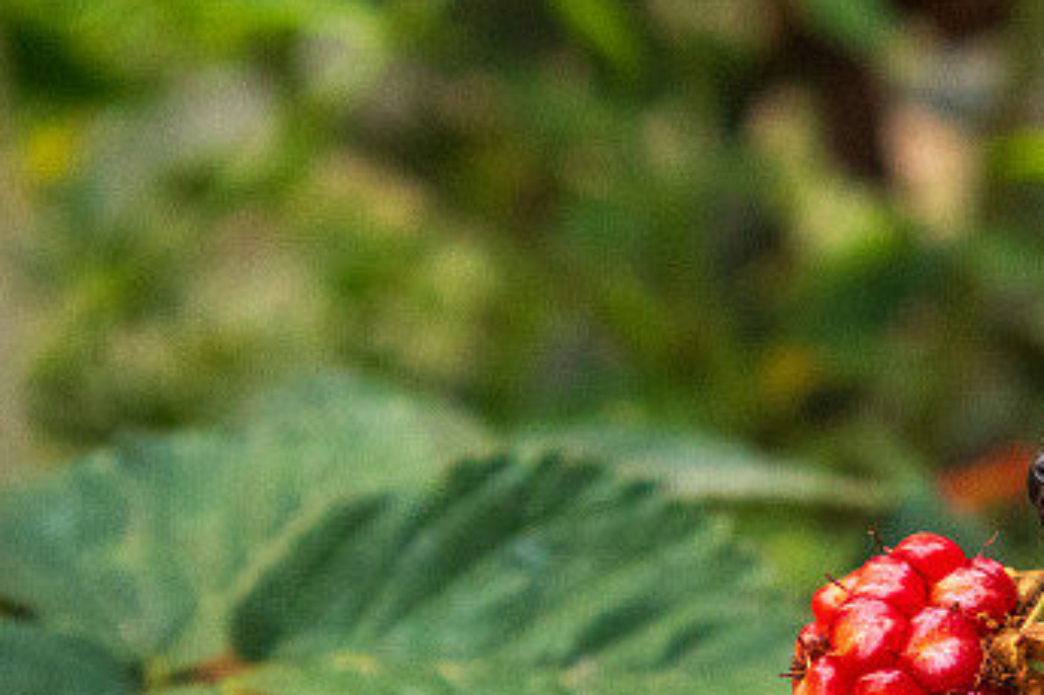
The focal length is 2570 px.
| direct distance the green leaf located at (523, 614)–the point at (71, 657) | 31 mm. |
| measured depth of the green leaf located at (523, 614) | 180 mm. |
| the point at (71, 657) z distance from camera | 179 mm. |
